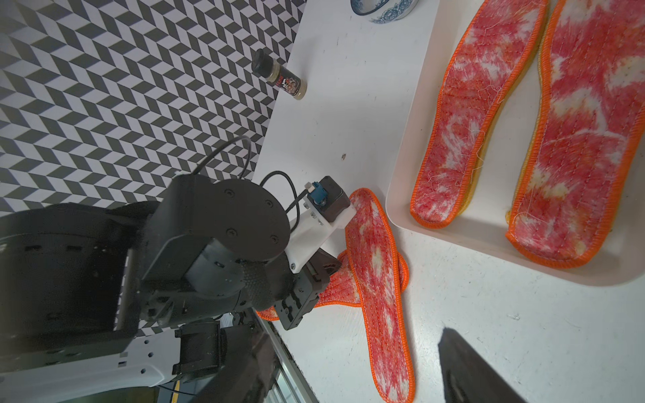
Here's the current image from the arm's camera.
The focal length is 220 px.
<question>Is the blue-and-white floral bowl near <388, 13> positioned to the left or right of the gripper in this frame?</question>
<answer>Right</answer>
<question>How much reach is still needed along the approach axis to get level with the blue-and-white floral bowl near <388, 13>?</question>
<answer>32.2 cm</answer>
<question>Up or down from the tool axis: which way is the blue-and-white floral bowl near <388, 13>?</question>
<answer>Up</answer>
